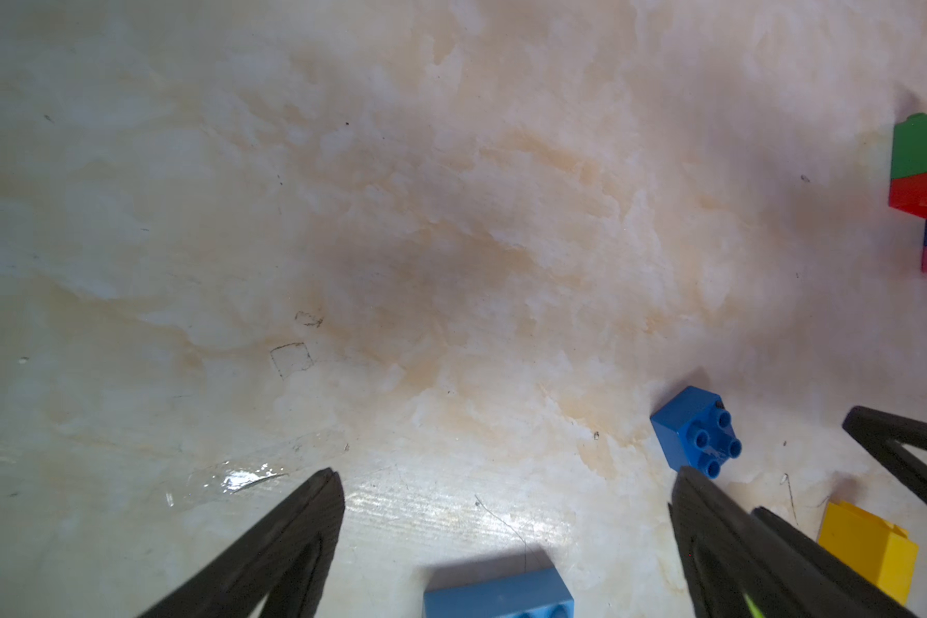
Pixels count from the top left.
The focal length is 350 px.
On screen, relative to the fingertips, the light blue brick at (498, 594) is lower.
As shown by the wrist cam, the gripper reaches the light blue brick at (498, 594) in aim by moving down.
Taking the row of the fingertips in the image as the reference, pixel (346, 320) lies above it.
